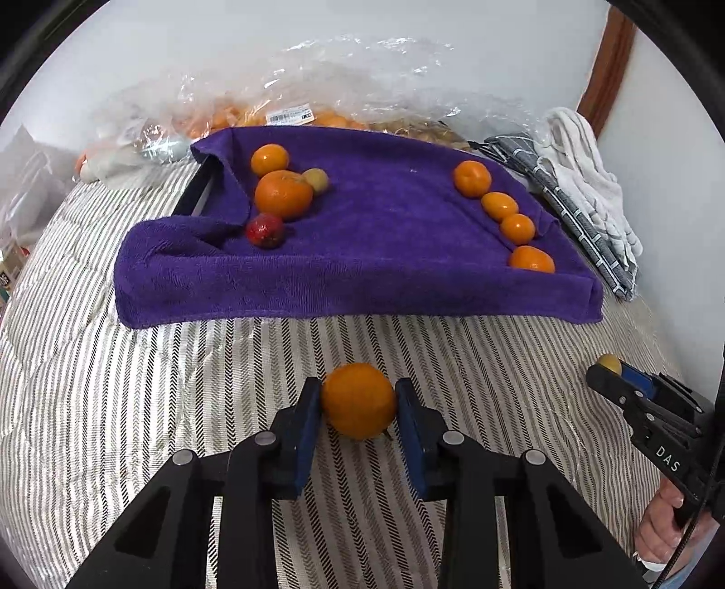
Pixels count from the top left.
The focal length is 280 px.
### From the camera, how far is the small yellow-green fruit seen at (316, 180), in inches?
Depth: 7.8 inches.

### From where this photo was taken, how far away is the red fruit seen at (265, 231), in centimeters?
15.8 centimeters from the camera.

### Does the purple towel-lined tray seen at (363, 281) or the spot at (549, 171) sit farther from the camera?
The spot at (549, 171) lies farther out.

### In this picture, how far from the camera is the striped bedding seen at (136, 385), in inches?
That's 4.3 inches.

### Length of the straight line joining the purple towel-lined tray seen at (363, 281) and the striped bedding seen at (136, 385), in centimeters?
I'd say 13.3 centimeters.

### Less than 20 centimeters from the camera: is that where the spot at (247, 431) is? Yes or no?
yes

